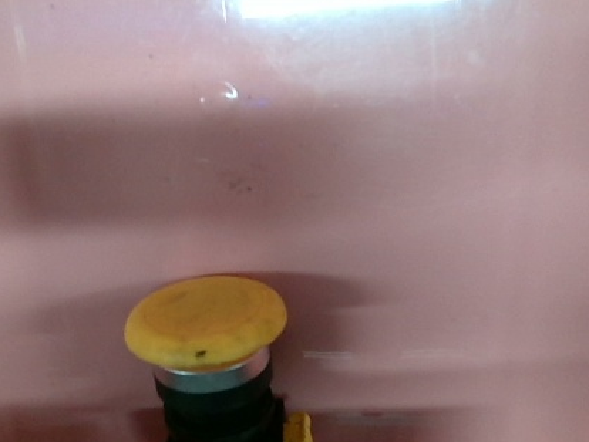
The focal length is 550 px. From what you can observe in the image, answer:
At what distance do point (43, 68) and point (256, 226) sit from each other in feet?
0.22

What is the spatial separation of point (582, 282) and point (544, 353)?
0.074 ft

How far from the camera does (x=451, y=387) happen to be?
0.519 ft

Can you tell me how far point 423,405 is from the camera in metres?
0.16

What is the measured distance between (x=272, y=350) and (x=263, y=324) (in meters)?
0.03

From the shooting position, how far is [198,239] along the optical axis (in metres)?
0.15

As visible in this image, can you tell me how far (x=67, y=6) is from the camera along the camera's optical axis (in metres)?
0.13

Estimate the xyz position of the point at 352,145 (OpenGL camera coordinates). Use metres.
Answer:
(0.014, 0.019, -0.142)

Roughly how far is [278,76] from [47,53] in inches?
2.26

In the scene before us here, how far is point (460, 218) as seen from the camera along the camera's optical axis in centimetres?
14.7

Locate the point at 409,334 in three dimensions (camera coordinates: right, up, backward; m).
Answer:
(0.032, -0.032, -0.154)

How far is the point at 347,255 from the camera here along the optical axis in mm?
149

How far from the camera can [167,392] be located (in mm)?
127

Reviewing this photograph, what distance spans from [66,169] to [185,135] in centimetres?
3.3

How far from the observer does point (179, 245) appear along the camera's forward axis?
5.80 inches

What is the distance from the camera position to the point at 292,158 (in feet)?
0.47

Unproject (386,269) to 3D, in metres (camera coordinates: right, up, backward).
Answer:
(0.025, -0.013, -0.150)

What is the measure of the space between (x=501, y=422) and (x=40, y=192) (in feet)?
0.48
